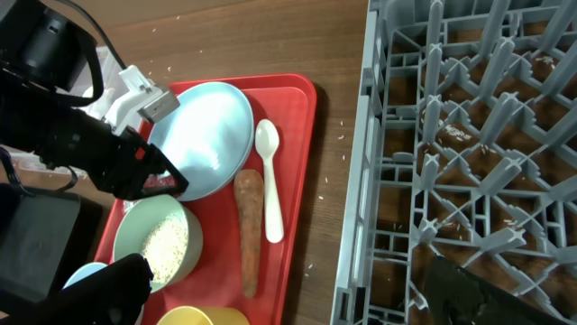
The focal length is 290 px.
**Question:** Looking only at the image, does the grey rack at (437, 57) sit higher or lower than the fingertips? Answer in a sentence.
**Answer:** The grey rack at (437, 57) is higher in the image.

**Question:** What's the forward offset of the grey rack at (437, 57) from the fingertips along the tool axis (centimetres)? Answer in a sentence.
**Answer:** The gripper's remaining advance to be level with the grey rack at (437, 57) is 21 cm.

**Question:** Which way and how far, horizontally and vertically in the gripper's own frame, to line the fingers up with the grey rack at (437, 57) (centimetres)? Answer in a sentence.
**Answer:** Aligning the claw with the grey rack at (437, 57) in the gripper frame takes 14 cm right and 5 cm up.

